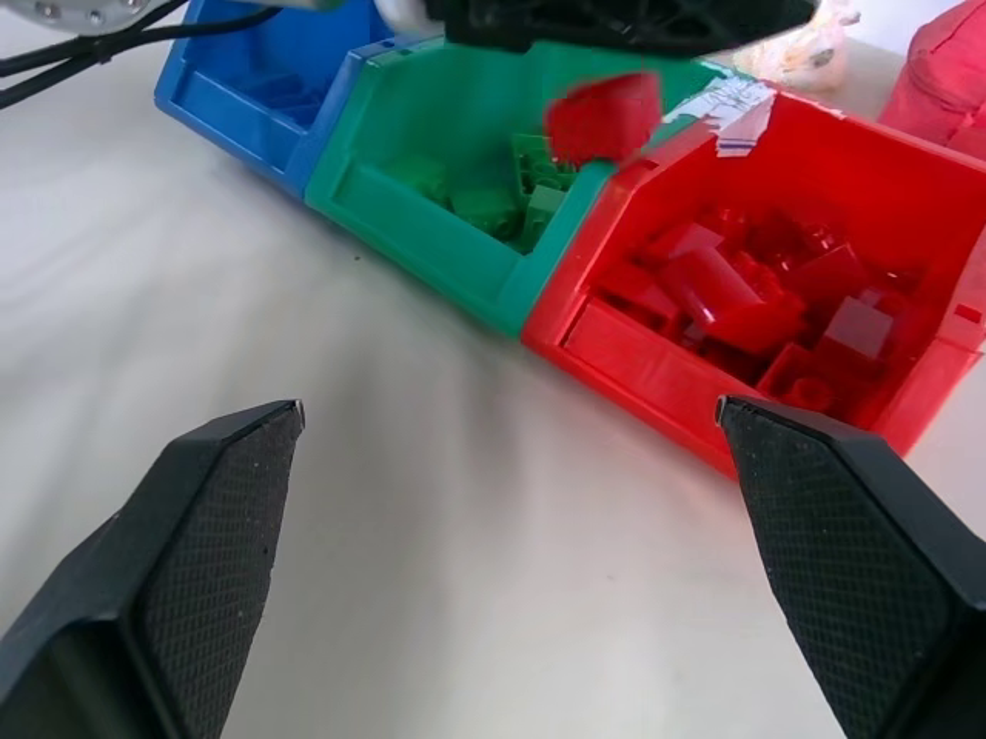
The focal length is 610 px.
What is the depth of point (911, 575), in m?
0.060
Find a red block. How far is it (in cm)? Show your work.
Position in the image: (604, 116)
Edges: (546, 132), (660, 113)
Apparent size = sqrt((660 - 546)^2 + (132 - 113)^2) = 116 px
Physical size: about 4.0 cm
Depth = focal length * physical size / apparent size = 610 * 4.0 / 116 = 21.0 cm
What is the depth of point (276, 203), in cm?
31.2
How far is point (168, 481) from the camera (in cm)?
6.9
